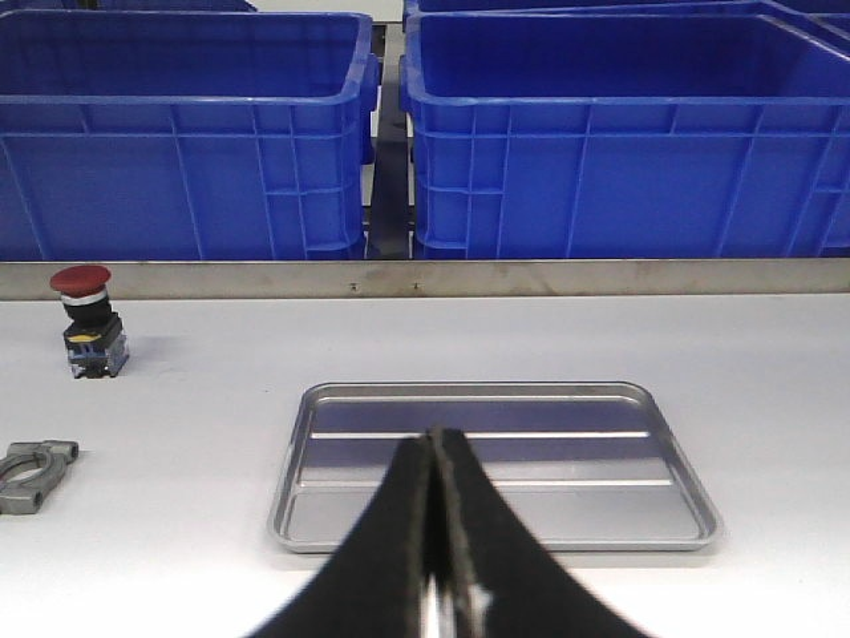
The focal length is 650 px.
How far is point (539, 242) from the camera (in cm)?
59.2
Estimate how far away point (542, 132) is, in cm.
53.1
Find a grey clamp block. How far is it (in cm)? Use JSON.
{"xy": [21, 497], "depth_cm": 35.5}
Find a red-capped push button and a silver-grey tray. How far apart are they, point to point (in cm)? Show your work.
Red-capped push button: at (77, 279), depth ≈ 45.5 cm
Silver-grey tray: at (586, 459), depth ≈ 39.8 cm
Offset across the image ≈ 35.5 cm
Depth offset = 45.5 − 39.8 = 5.7 cm
Straight-line distance = √(offset across the image² + depth offset²) = √(35.5² + 5.7²) = 36.0 cm
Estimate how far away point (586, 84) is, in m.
0.815
